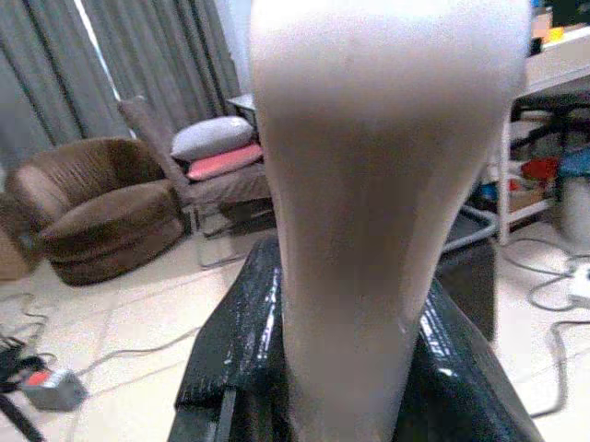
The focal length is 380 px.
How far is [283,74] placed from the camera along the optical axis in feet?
0.189

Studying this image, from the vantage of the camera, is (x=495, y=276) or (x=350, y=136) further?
(x=495, y=276)

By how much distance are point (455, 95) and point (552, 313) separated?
46.98 inches

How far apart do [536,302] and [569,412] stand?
320 mm

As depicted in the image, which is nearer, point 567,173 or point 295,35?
point 295,35

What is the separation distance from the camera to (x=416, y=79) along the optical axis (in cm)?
5.4

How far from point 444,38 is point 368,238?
31mm

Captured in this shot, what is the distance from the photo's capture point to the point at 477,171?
0.066 meters

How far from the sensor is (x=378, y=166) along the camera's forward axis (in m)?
0.057

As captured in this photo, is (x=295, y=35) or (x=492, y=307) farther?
(x=492, y=307)

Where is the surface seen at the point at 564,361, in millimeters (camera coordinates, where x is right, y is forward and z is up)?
(639, 893, -338)

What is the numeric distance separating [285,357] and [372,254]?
0.072 feet

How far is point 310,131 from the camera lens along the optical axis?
5.8cm

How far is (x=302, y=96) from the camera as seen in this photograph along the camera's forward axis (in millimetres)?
57

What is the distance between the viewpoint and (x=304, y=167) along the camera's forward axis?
60mm

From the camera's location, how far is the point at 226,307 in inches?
2.74

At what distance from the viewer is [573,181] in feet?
3.699

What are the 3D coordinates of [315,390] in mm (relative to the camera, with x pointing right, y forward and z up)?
(3, 61, -28)

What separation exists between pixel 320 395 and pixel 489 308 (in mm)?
1005

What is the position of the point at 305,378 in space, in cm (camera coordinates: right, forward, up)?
(0.1, 6.1, -2.6)

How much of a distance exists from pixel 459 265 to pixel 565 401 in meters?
0.370
